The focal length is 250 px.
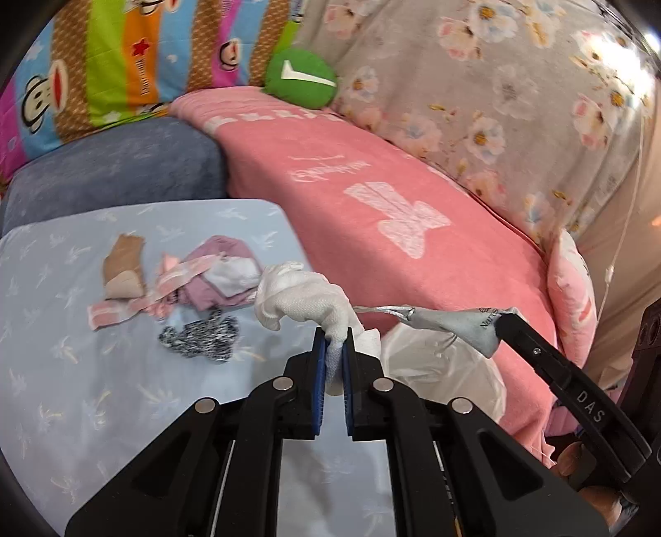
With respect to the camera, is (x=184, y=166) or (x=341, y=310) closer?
(x=341, y=310)

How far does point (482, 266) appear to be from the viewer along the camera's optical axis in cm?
54.5

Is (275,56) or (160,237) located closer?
(160,237)

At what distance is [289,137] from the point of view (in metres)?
0.651

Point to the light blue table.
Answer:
(83,372)

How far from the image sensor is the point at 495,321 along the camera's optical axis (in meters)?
0.148

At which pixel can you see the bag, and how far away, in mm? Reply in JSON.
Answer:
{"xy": [438, 364], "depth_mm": 453}

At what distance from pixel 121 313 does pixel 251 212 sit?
295mm

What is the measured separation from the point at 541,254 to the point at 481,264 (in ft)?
1.715

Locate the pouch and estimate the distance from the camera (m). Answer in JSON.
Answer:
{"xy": [463, 326], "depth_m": 0.160}

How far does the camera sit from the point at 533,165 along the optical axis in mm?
655

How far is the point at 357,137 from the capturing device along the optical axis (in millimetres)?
864

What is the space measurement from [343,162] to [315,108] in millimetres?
614

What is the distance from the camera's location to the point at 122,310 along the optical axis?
0.237 metres

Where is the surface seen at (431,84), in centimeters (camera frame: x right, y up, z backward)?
(36.5, 71.4, -73.1)

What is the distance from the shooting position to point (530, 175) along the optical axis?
68.2 cm

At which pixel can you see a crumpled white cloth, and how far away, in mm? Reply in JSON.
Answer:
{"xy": [302, 298], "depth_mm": 131}

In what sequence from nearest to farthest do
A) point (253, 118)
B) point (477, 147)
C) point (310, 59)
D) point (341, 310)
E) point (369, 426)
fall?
point (369, 426)
point (341, 310)
point (253, 118)
point (477, 147)
point (310, 59)

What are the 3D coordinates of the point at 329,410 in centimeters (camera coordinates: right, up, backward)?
(-0.7, -16.4, -26.5)

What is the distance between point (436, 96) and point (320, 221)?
0.752 m

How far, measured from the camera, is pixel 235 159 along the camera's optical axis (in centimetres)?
58.8
